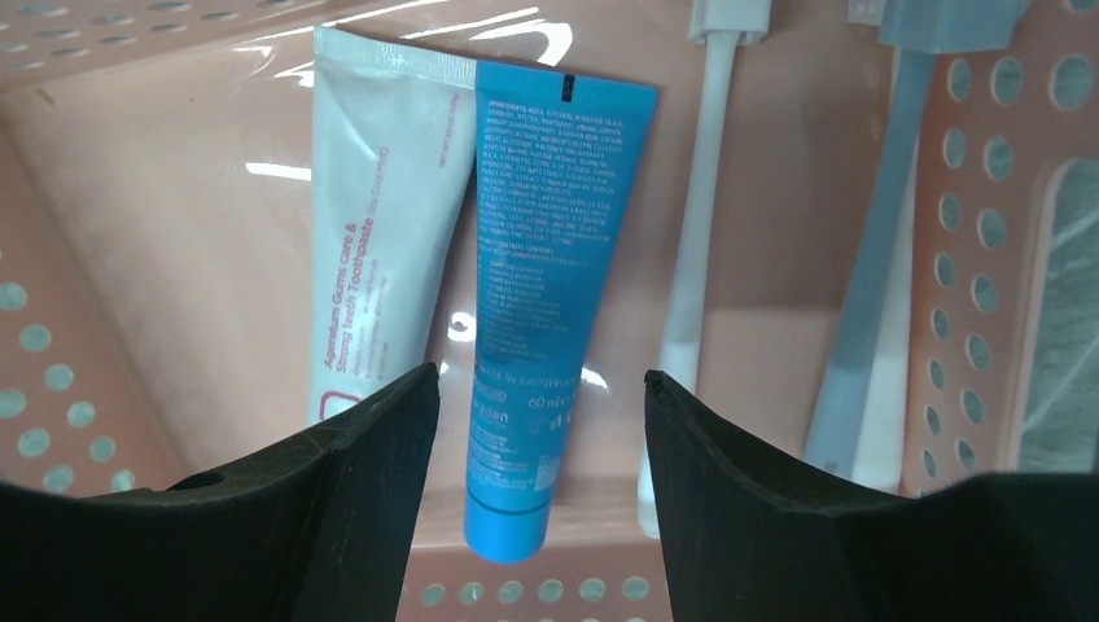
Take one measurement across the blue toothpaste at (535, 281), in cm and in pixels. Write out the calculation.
Physical size ≈ 14.8 cm
Opposite edges: (491, 560), (569, 74)
Size in pixels = sqrt((569 - 491)^2 + (560 - 74)^2) = 492 px
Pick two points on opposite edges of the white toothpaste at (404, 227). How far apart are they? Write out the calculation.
Physical size ≈ 4.0 cm
Opposite edges: (312, 226), (454, 228)
Size in pixels = sqrt((454 - 312)^2 + (228 - 226)^2) = 142 px
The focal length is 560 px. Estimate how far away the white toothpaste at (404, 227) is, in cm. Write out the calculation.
Distance = focal length * physical size / size in pixels = 560 * 4.0 / 142 = 15.8 cm
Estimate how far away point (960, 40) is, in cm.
9.8
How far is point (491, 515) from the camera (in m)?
0.175
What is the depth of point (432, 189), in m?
0.152
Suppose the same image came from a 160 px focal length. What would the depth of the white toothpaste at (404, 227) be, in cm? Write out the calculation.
Distance = focal length * physical size / size in pixels = 160 * 4.0 / 142 = 4.5 cm
